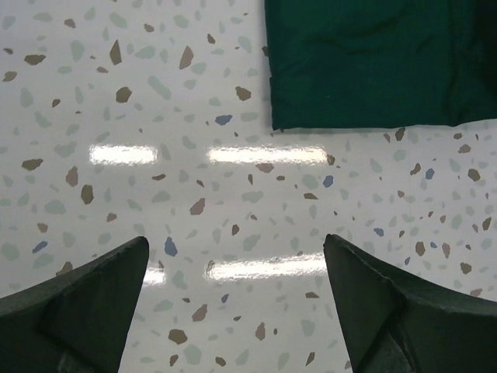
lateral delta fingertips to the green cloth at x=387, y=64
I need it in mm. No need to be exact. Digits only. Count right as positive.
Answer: 164
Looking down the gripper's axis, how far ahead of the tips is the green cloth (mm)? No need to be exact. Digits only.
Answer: 257
